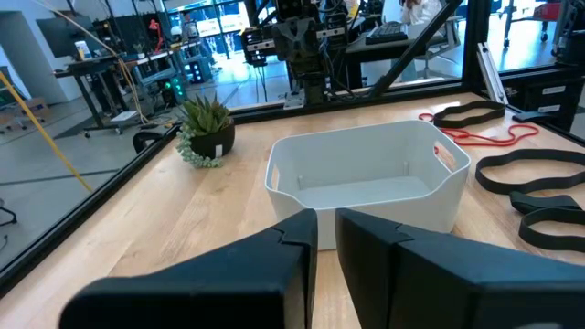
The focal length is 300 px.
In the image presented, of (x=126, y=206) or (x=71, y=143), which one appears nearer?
(x=126, y=206)

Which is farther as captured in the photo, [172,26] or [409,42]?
[172,26]

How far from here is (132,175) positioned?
574 mm

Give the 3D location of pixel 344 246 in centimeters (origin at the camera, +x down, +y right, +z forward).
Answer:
(2.5, 1.6, 9.4)

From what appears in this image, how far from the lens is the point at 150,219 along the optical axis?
426 millimetres

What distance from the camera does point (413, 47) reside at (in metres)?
0.67

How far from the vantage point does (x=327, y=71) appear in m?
0.70

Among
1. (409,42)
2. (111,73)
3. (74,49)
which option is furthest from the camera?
(111,73)

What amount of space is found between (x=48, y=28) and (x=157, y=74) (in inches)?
47.74

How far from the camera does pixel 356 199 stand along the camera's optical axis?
0.38m

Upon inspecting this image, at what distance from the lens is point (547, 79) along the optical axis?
66.3cm

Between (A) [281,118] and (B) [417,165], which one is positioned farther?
(A) [281,118]

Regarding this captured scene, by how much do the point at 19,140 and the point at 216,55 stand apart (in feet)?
10.64

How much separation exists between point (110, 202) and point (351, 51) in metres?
1.00

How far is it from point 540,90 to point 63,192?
3270mm

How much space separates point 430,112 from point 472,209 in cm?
33.0

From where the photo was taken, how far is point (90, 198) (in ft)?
1.59

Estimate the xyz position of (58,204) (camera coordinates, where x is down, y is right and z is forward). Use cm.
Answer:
(30.1, -195.5, 242.0)

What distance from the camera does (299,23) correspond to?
49.4 cm

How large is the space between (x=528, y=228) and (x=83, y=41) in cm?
452.8

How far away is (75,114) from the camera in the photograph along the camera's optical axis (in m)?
4.66

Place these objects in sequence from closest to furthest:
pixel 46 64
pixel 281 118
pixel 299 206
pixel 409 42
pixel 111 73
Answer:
pixel 299 206 → pixel 281 118 → pixel 409 42 → pixel 111 73 → pixel 46 64

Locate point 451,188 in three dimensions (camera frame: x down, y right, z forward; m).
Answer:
(0.019, 0.143, 0.270)
